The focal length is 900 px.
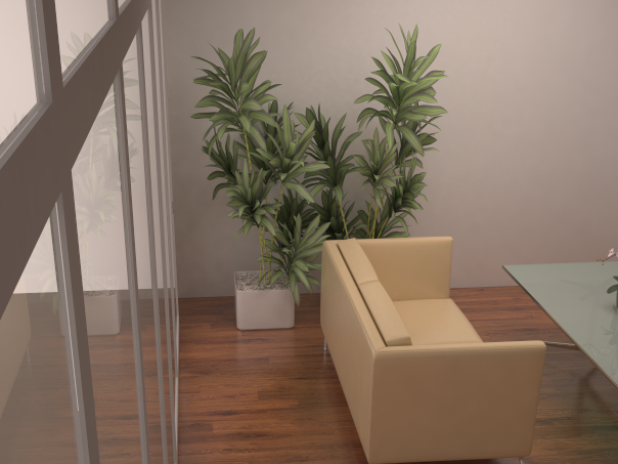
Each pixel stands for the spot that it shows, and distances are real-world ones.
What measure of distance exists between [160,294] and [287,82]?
3.42 meters

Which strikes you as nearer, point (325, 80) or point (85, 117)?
point (85, 117)

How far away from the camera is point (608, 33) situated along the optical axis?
7005 mm

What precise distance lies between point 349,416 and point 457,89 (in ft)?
9.20

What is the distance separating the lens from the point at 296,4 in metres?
6.65

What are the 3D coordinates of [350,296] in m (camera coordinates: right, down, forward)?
(0.23, 0.36, 5.09)

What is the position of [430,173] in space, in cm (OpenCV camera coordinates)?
(93, -44, 715)

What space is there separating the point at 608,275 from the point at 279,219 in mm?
2293

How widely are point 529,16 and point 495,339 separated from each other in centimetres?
234

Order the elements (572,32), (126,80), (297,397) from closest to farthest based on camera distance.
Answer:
1. (126,80)
2. (297,397)
3. (572,32)

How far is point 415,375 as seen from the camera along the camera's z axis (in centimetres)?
444

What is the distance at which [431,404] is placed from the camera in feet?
14.7

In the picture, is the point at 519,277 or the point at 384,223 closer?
the point at 519,277

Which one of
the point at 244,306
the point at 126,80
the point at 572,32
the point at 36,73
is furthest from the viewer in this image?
the point at 572,32

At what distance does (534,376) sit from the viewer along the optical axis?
4.52m

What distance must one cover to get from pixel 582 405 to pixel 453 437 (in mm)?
1367

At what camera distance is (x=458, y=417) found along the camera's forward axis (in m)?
4.54

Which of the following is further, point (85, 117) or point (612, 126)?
point (612, 126)

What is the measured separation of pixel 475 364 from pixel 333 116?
116 inches

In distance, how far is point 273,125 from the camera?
19.9 feet

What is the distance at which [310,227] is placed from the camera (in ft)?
21.1

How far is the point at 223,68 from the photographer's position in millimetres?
6710

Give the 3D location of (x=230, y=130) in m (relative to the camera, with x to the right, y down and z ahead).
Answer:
(-0.53, -0.67, 6.20)
